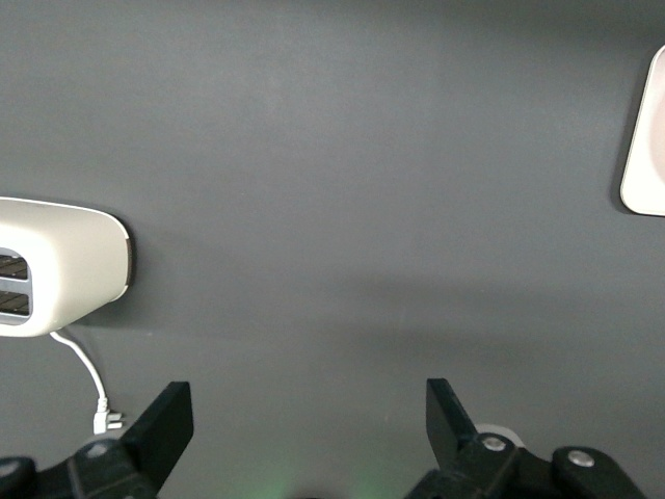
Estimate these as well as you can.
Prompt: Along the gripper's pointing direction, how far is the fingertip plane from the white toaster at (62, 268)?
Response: 11.1 inches or so.

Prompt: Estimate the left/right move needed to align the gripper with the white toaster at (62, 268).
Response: Just about 11.6 inches left.

